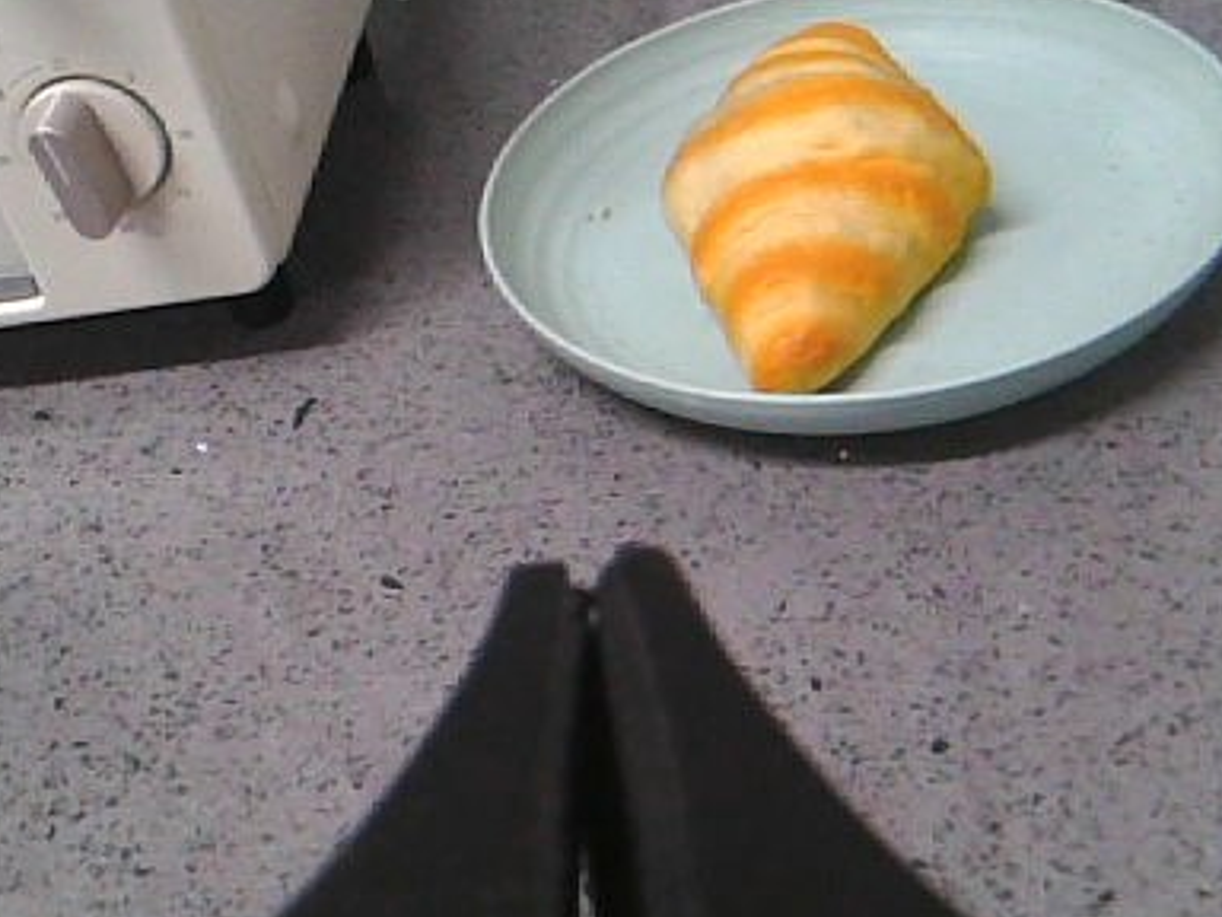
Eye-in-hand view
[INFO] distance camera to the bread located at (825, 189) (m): 0.37
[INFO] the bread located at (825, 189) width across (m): 0.08
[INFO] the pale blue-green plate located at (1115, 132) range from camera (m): 0.43
